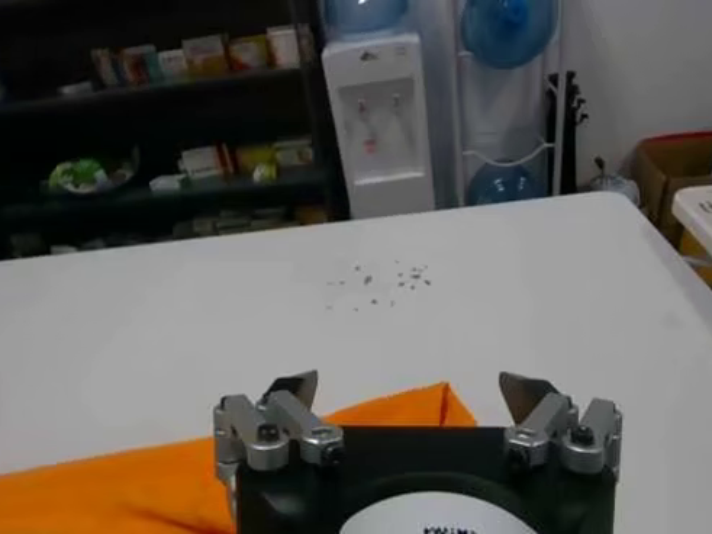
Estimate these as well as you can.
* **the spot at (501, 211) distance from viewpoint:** 24 in
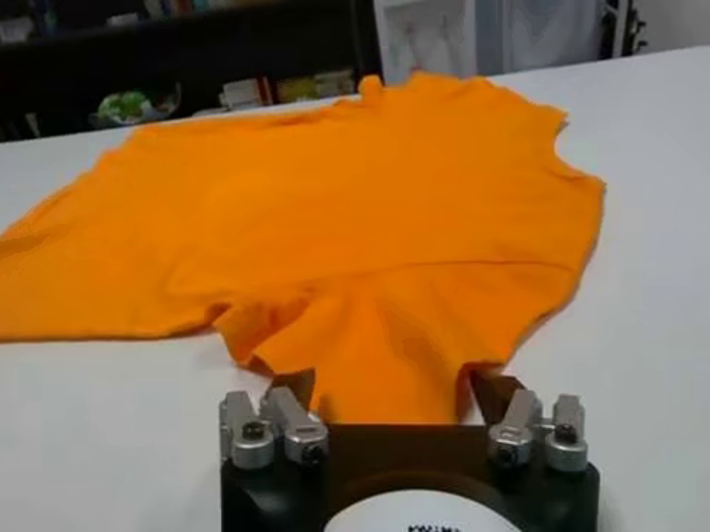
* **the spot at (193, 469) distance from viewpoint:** 9 in
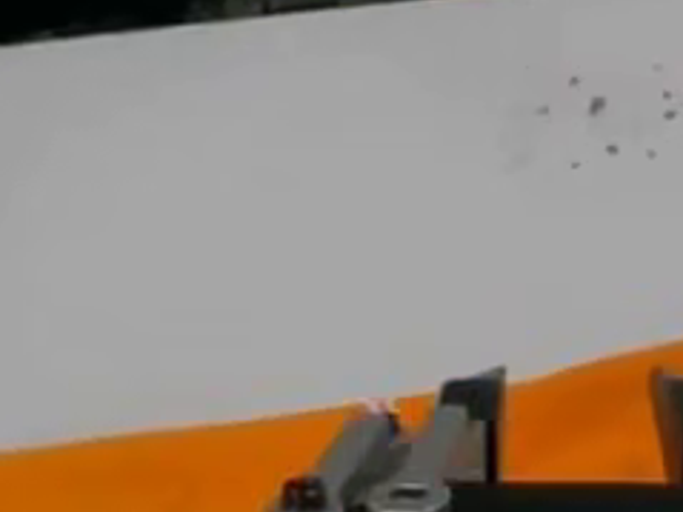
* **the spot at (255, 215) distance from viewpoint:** 20 in
